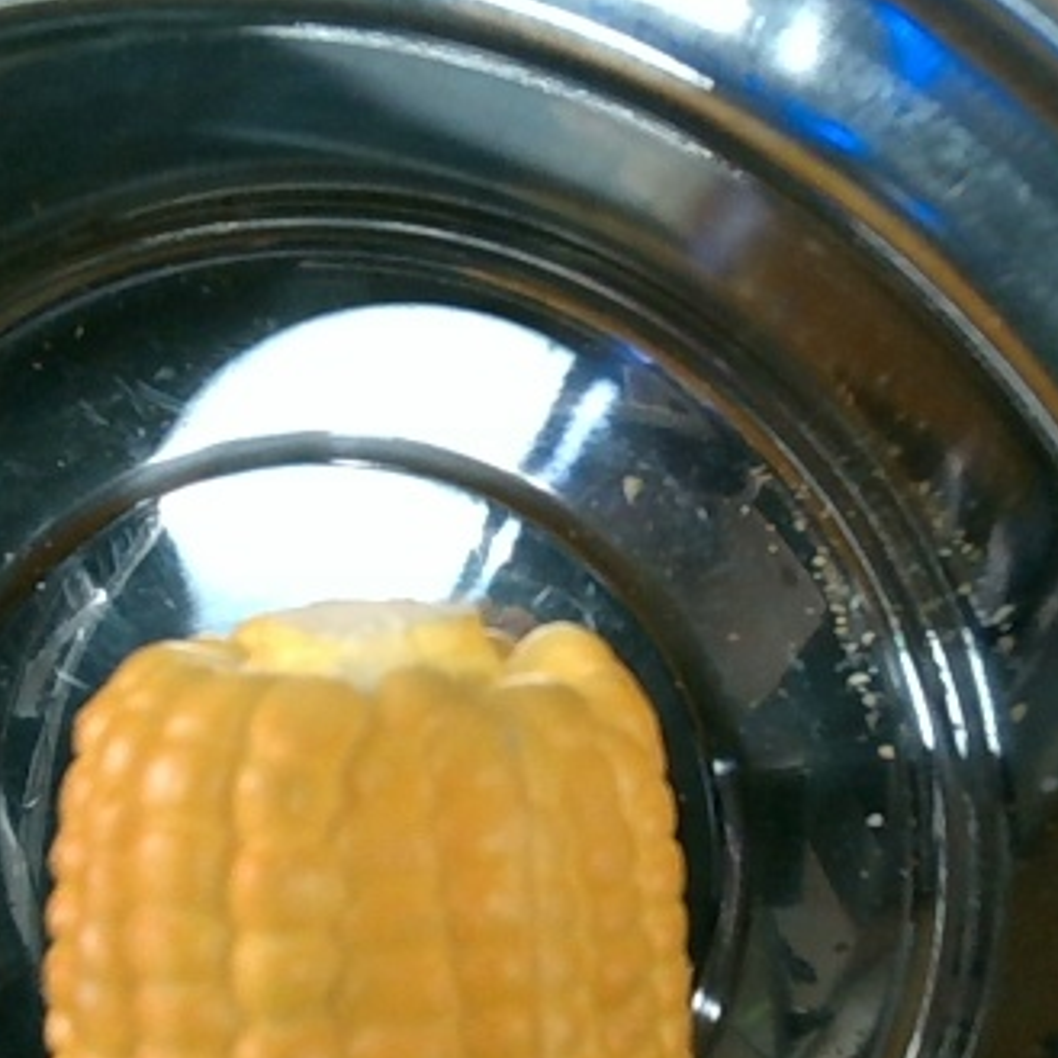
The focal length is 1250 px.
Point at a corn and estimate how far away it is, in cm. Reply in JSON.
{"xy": [368, 953], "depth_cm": 9.8}
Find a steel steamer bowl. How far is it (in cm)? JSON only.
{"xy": [46, 242], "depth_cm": 16.6}
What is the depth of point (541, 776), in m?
0.10
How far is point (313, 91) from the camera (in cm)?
14.2
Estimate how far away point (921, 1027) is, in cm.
17.9
